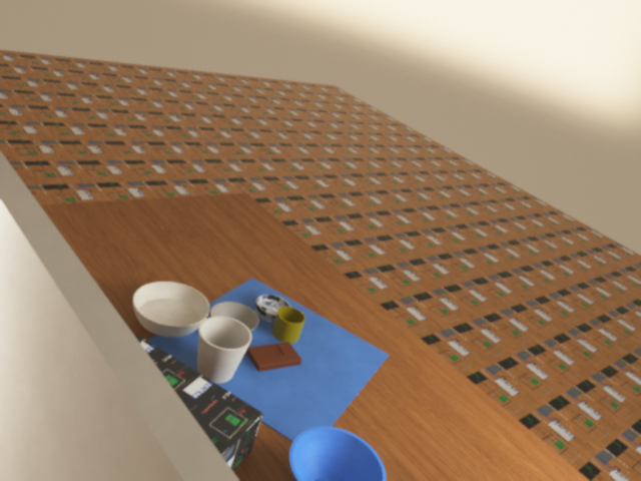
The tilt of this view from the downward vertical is 64°.
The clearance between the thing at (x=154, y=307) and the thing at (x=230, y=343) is 1.8in.
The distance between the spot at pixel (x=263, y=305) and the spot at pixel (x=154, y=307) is 8.6in.
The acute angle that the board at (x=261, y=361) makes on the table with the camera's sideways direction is 32°.
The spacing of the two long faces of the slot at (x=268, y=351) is 1.0in.
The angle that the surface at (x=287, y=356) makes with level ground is 0°.
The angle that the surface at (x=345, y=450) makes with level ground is 55°.
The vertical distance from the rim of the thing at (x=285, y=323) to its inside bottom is 1.6in.
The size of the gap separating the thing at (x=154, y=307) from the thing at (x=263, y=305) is 4.2in.
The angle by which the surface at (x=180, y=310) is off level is 0°.
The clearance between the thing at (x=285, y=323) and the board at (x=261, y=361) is 0.4in.
